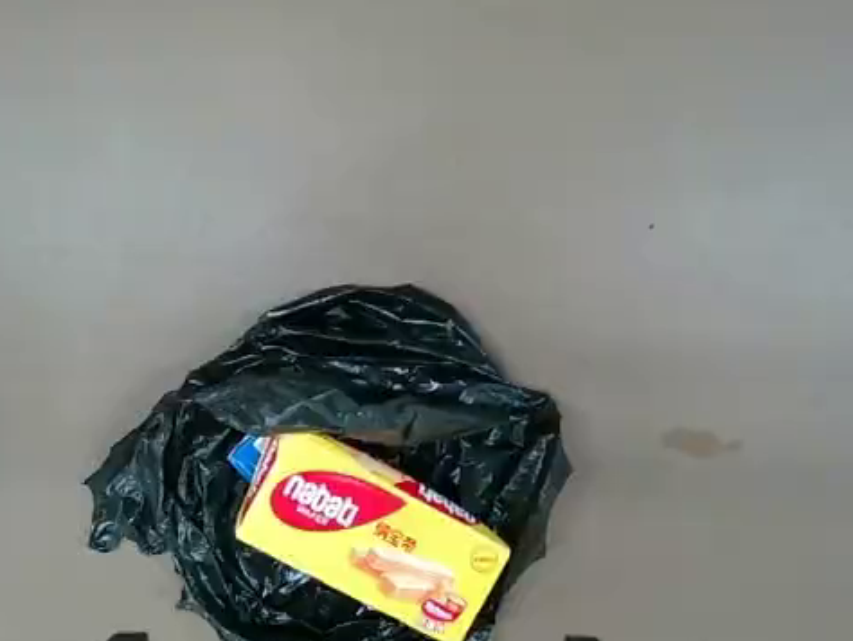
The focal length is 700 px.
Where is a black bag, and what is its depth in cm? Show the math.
Position in the image: (384, 370)
Edge pixels: (202, 365), (493, 620)
Size in pixels = sqrt((493 - 202)^2 + (620 - 365)^2) = 387 px
Real size ≈ 32.9 cm
Distance = focal length * real size / size in pixels = 700 * 32.9 / 387 = 59.5 cm
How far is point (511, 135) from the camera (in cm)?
56.8
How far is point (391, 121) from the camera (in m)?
0.56
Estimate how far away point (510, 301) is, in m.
0.60
